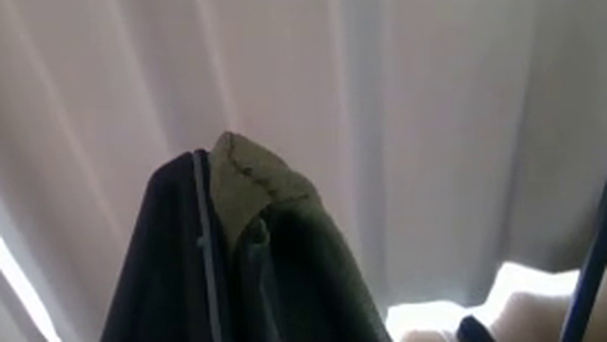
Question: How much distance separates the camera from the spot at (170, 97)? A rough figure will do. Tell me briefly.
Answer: Close to 70 cm.

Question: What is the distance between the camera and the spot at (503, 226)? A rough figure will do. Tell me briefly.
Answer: 113 cm from the camera.

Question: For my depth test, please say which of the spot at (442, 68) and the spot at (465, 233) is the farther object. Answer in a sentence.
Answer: The more distant is the spot at (465, 233).

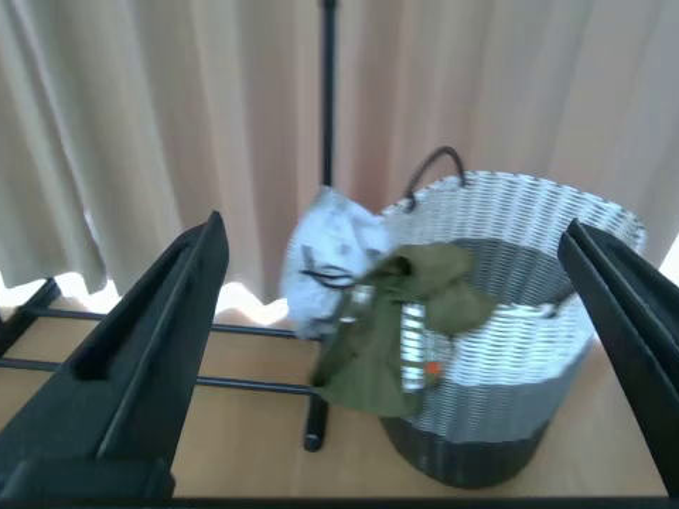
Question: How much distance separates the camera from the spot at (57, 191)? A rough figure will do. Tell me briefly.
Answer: Close to 102 cm.

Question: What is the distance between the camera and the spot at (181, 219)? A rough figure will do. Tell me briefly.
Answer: 109 cm from the camera.

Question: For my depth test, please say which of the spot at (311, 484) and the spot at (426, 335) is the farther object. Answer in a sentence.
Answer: The more distant is the spot at (311, 484).

